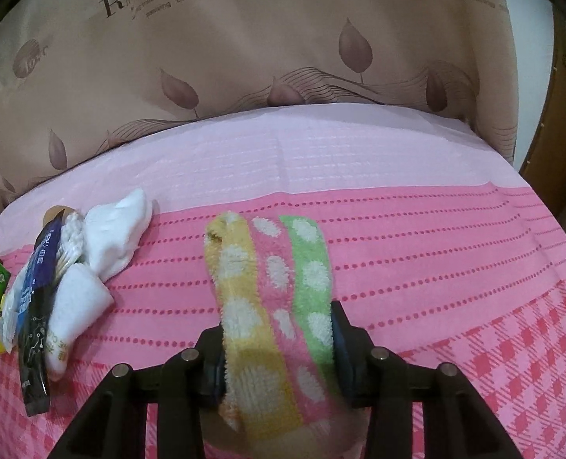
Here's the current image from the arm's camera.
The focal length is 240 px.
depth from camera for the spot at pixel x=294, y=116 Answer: about 0.305 metres
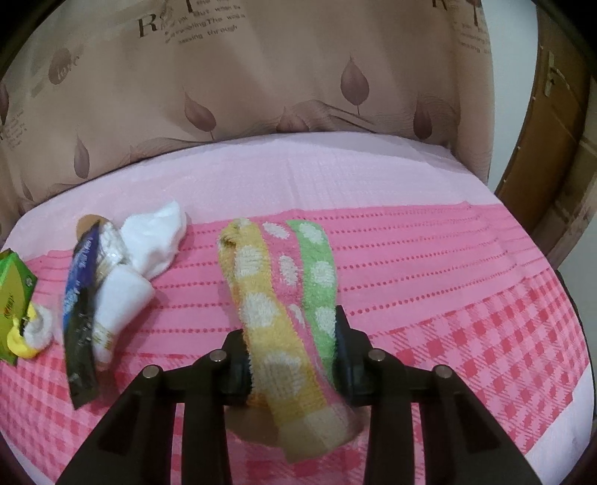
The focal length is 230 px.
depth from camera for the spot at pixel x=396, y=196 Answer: about 0.249 metres
